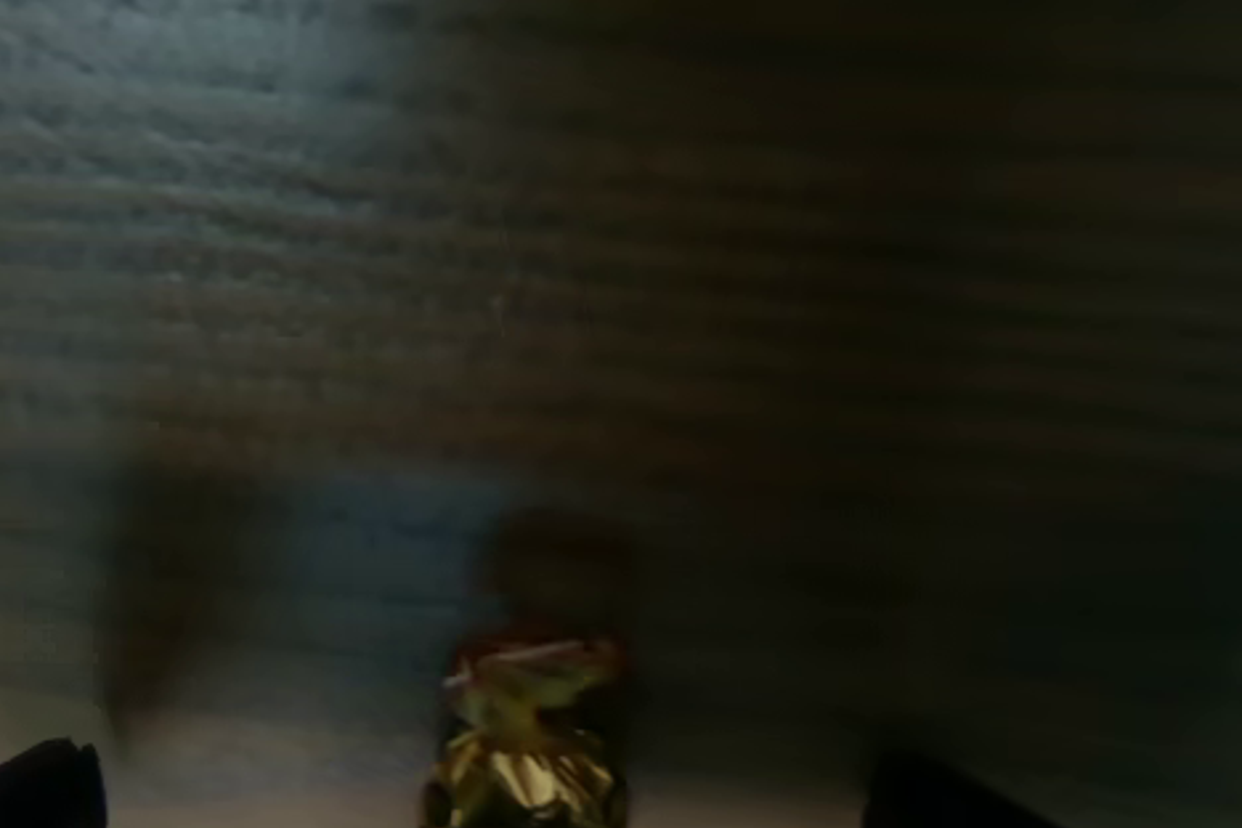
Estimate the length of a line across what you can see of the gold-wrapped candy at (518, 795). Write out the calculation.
Real size ≈ 2.1 cm
Opposite edges: (431, 778), (623, 816)
Size in the image = √((623 - 431)² + (816 - 778)²) = 196 px
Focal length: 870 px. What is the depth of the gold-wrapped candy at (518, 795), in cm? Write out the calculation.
Distance = focal length × real size / size in the image = 870 × 2.1 / 196 = 9.3 cm
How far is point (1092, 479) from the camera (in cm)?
7.8
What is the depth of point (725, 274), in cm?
7.1
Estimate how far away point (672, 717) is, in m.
0.096
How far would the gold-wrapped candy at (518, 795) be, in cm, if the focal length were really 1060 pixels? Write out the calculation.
Distance = focal length × real size / size in the image = 1060 × 2.1 / 196 = 11.4 cm
